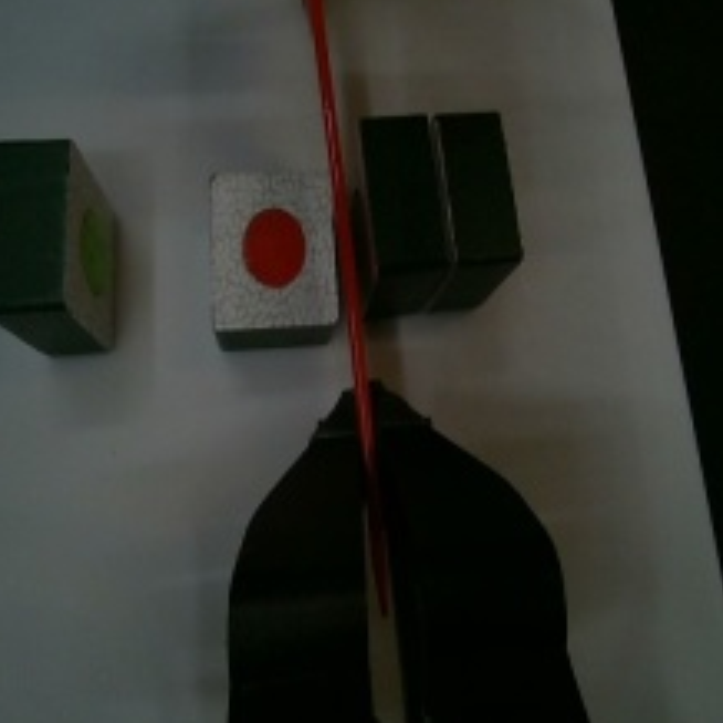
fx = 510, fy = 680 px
| measured distance the sushi @ (276, 257) to the double block @ (432, 203) | 41 mm |
| the double block @ (432, 203) depth from viewpoint | 128 mm |
| the white cutting board @ (131, 489) distance from viewpoint | 143 mm |
| Distance (point (127, 383), the white cutting board @ (131, 489)) | 23 mm |
| depth at point (140, 220) | 153 mm |
